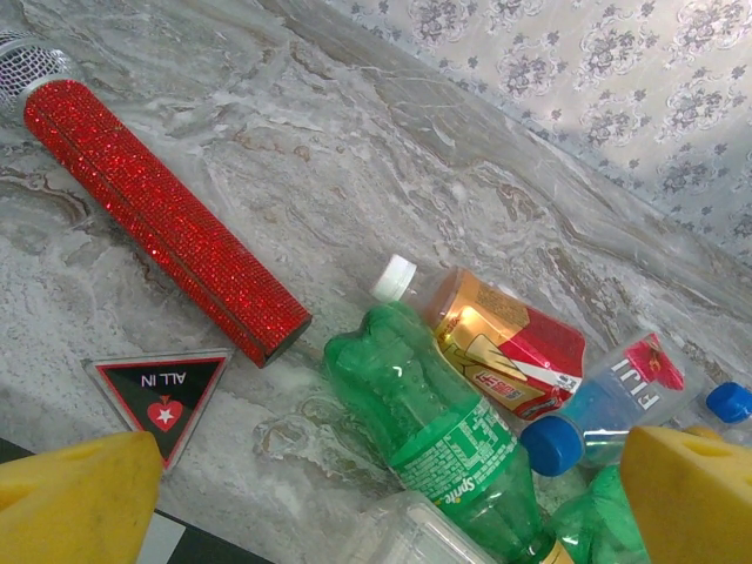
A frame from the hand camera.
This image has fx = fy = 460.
Question: Does the green Sprite bottle at (413, 388) lie left or right of the jaws? Answer in a sentence.
Answer: With the gripper as reference, the green Sprite bottle at (413, 388) sits to the right.

Question: Still short of the green Sprite bottle at (413, 388) after the jaws advance 80 millimetres straight ahead? Return a boolean.
Answer: true

